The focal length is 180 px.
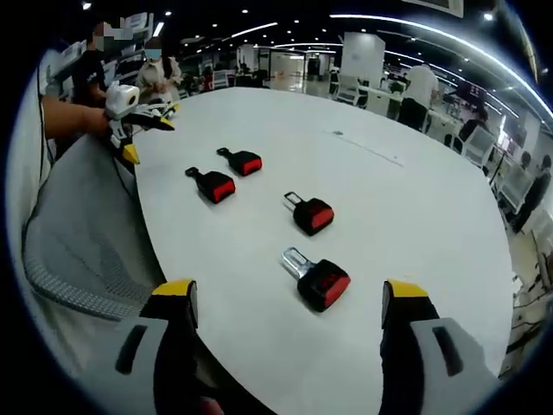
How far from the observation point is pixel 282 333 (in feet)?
0.566

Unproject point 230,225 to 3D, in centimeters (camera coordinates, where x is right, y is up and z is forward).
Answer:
(-8.7, -3.2, 29.8)

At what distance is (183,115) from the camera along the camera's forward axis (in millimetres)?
955

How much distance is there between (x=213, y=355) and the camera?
14.2 cm

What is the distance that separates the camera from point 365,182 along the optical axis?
0.419 metres

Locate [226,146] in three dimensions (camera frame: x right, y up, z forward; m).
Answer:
(-0.179, 0.191, 0.551)

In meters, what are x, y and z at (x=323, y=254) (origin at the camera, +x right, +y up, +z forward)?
(0.061, -0.072, 0.260)

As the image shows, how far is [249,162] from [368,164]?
1.153 feet

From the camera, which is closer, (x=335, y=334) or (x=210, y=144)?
(x=335, y=334)

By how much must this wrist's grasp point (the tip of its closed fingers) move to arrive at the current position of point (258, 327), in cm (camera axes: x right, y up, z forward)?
(-3.1, -7.8, 5.1)

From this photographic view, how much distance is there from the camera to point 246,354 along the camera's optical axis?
14.9cm

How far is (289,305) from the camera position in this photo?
0.200 metres

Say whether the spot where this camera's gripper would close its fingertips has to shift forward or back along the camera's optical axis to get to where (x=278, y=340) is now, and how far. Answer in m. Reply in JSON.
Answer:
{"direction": "forward", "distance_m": 0.040}

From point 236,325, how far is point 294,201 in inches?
9.47

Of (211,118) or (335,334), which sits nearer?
(335,334)

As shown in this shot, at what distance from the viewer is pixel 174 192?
1.186ft

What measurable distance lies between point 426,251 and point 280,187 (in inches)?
12.93

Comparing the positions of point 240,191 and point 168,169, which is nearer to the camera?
point 240,191

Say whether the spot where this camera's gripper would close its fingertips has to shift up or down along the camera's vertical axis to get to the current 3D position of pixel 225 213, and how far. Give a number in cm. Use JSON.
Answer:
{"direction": "up", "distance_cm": 4.7}

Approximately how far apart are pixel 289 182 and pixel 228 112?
0.759 meters

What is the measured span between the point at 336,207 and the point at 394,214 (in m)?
0.131

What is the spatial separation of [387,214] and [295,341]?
0.962 feet

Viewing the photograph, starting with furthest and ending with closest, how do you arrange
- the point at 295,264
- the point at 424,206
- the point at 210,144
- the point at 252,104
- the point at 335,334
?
the point at 252,104
the point at 210,144
the point at 424,206
the point at 295,264
the point at 335,334

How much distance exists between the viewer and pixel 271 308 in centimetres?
19.7

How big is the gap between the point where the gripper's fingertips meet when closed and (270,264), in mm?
123

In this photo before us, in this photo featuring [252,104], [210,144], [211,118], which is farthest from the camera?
[252,104]

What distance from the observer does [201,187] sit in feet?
1.119
